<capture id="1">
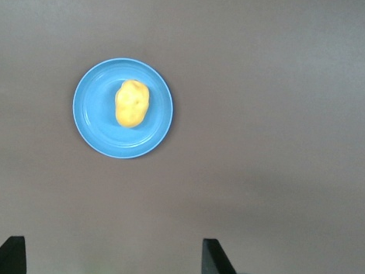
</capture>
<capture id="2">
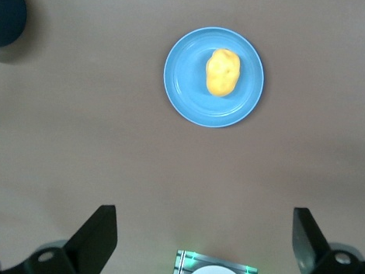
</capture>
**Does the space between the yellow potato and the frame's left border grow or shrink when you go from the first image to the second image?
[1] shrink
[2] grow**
2

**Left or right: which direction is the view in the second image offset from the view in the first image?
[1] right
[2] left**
2

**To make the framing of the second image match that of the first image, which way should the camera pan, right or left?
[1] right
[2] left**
1

